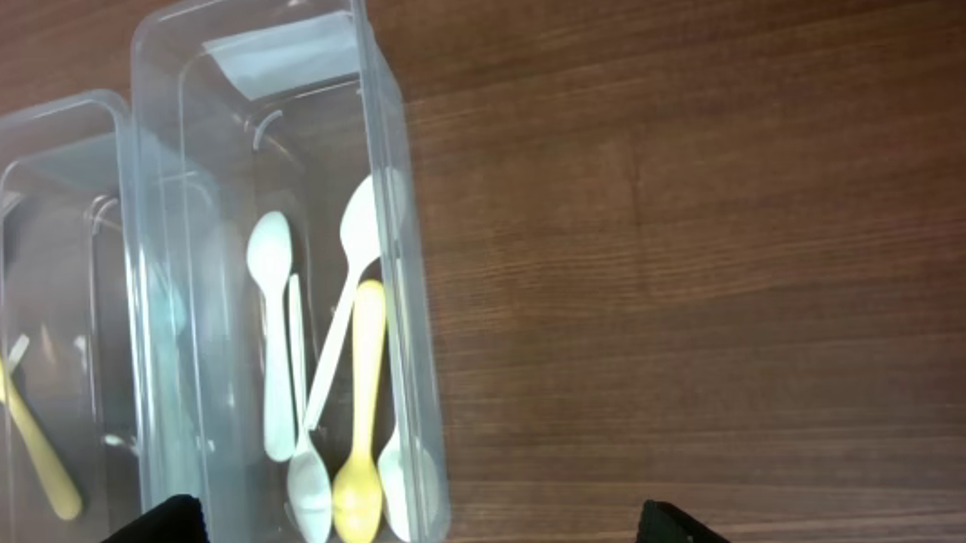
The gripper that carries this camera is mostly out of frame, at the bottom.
For the TCP to aim directly at the container located at (263, 125), the required in-plane correction is 10.8 centimeters to the left and 2.1 centimeters up.
Measured left/right from the fingertips, the white spoon located at (270, 243) sits 9.8 centimeters to the left.
The z-distance from the camera to the container located at (263, 125) is 39.7 centimeters.
Counting only the direction the gripper points, the white spoon located at (270, 243) is ahead of the jaw tips by 28.9 centimeters.
Looking through the camera, the yellow spoon located at (359, 482) is about 34.4 centimeters away.
In this image, the yellow spoon located at (359, 482) sits on the gripper's left.
